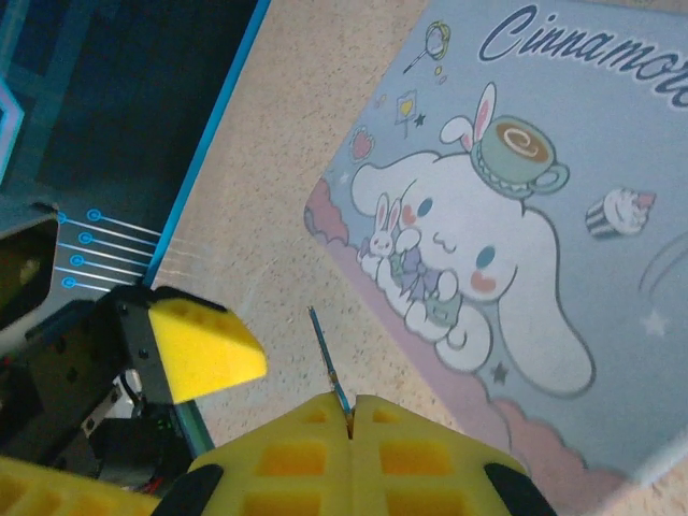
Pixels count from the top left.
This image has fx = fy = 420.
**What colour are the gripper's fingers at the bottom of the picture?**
The gripper's fingers are yellow.

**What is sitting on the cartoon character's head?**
A cup with a drink in it is on the character's head.

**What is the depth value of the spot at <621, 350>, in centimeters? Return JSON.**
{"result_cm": 10.3}

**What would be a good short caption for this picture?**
Gripper beside a Cinnamoroll mat

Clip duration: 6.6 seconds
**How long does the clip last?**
6.6 seconds

